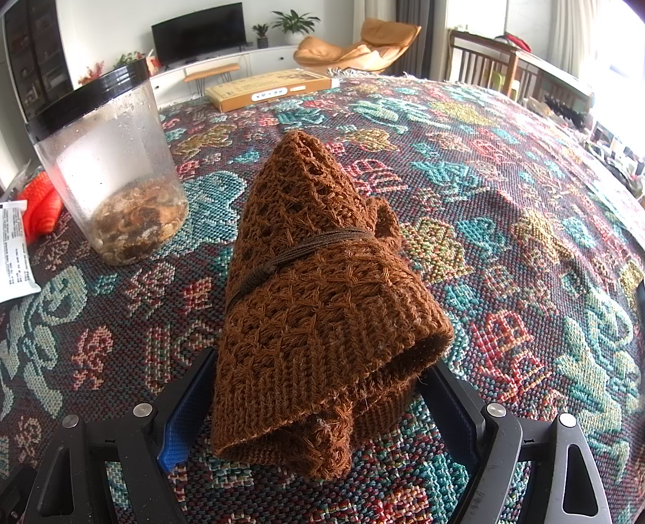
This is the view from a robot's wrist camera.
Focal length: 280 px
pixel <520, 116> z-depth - 0.40 m.
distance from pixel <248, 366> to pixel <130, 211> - 0.14 m.
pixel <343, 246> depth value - 0.08 m.
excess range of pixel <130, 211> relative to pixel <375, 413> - 0.06 m.
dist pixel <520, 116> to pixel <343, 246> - 0.59 m.
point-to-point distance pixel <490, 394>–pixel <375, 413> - 0.06 m.
